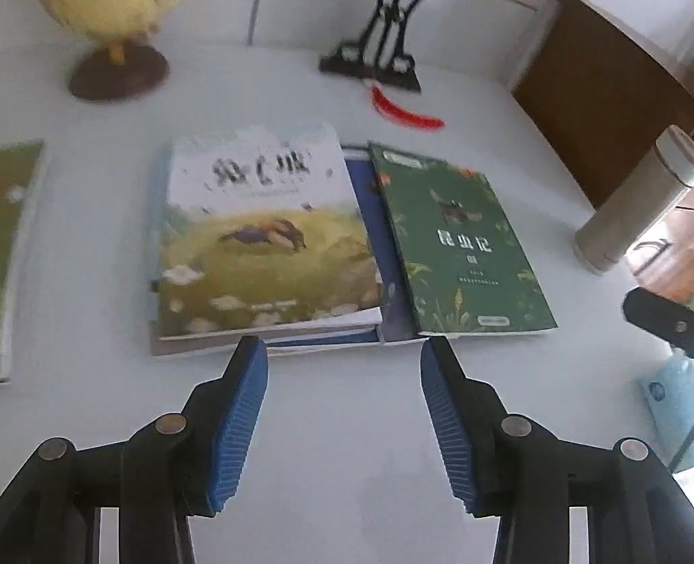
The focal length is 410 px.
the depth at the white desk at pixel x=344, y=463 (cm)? 26.7
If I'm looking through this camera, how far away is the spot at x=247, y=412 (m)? 0.095
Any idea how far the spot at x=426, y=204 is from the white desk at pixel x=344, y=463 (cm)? 25.7
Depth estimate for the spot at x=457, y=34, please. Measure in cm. 59.3
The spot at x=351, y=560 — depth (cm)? 23.0
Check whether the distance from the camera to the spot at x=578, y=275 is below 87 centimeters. Yes.
